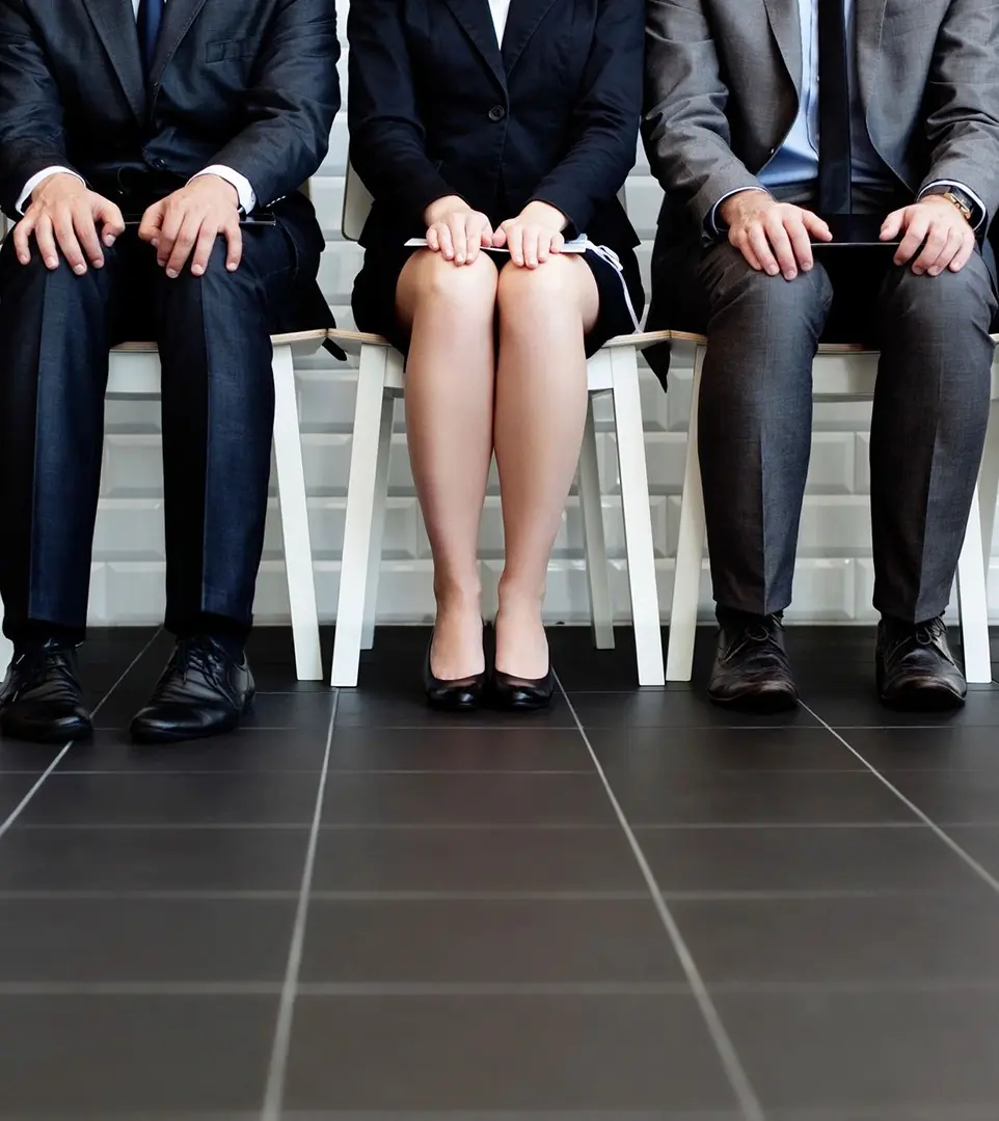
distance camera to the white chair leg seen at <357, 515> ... 253 cm.
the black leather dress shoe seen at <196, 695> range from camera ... 224 cm.
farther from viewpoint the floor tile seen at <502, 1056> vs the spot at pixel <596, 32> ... The spot at pixel <596, 32>.
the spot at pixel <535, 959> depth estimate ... 165 cm.
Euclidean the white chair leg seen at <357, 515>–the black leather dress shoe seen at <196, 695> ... 39 cm.
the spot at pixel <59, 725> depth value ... 219 cm.
